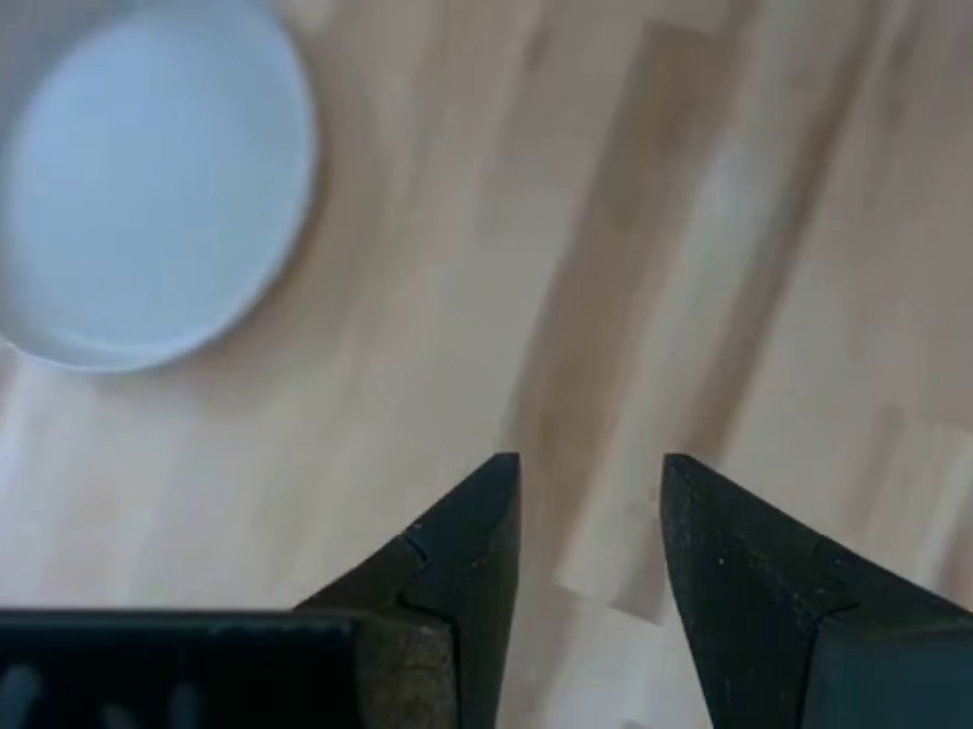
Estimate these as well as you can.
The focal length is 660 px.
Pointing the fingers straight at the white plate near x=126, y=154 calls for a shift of 20 centimetres left and 5 centimetres up.
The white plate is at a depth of 30 centimetres.
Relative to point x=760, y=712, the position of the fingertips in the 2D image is higher.
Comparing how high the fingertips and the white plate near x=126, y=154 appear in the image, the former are lower.
